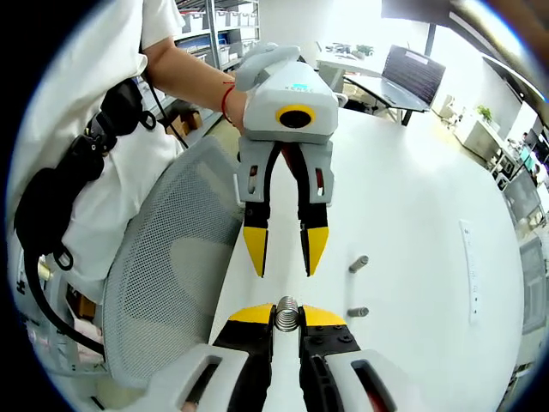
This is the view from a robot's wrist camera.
**Can you see whether pixel (324, 69) or pixel (317, 352) is farther from the camera? Reply in plain English.**
Of pixel (324, 69) and pixel (317, 352), the more distant from the viewpoint is pixel (324, 69).

**What's the distance to pixel (200, 284) from the camera position, in inches? Round it. Reply in plain English.**
In camera coordinates, pixel (200, 284) has a depth of 11 in.

**Straight-line distance, pixel (321, 69) to pixel (306, 330), in inches? Round it. Reply in plain English.**
A straight line from pixel (321, 69) to pixel (306, 330) would be 97 in long.

**which is nearer, pixel (321, 69) or pixel (232, 94)
Reply in plain English.**
Between pixel (321, 69) and pixel (232, 94), the one more in the foreground is pixel (232, 94).

